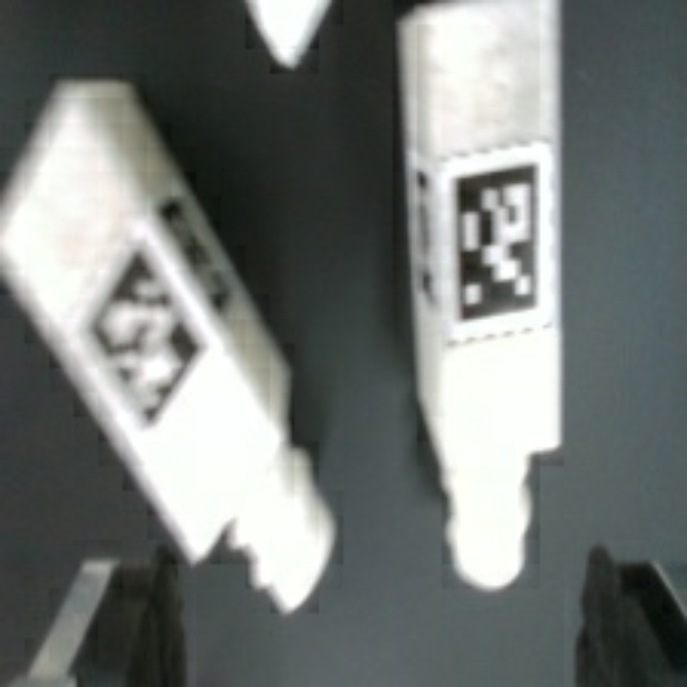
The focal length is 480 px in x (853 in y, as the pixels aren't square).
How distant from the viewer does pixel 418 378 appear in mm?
154

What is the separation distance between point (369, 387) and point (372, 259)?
0.02 meters

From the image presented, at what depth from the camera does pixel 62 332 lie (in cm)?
11.7

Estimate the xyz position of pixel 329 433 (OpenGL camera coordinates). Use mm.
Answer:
(-6, -17, -156)

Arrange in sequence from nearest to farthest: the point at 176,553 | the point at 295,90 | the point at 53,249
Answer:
the point at 53,249, the point at 295,90, the point at 176,553

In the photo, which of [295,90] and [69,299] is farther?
[295,90]

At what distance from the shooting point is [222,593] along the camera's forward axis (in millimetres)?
162

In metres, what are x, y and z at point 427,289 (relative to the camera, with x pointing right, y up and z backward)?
(0.022, 0.007, -0.133)

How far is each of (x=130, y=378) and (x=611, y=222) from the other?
141mm

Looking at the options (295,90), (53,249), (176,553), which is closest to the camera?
(53,249)

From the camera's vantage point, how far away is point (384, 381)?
0.507 feet

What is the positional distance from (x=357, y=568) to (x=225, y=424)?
0.06 metres

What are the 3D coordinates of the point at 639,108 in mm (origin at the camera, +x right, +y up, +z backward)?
(87, 39, -146)

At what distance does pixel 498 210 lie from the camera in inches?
4.64

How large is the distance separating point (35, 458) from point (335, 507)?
9.4cm

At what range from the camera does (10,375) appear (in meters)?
0.15

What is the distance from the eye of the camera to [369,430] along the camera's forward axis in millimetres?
157

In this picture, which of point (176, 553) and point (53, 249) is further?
point (176, 553)

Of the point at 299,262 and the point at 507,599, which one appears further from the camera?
the point at 507,599

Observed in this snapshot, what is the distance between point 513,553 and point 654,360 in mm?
64

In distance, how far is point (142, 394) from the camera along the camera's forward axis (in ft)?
0.40

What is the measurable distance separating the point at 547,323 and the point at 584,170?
0.04 meters

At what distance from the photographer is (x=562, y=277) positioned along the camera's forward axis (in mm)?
152
